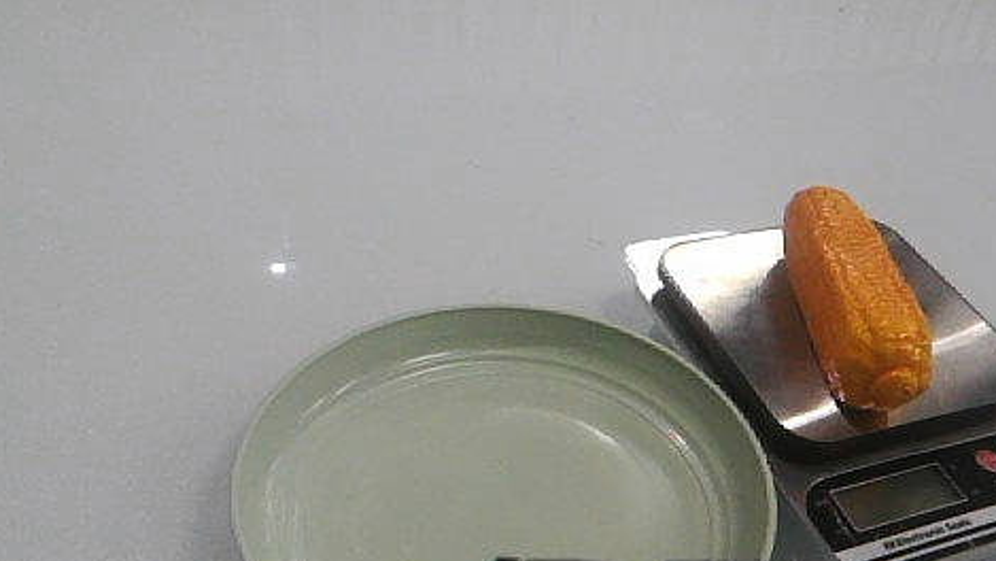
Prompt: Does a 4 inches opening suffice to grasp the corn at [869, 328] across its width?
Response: Yes

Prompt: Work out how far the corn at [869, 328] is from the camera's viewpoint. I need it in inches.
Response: 16.1 inches

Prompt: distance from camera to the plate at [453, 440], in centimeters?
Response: 42.6 centimeters

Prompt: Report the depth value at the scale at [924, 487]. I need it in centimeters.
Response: 42.1 centimeters

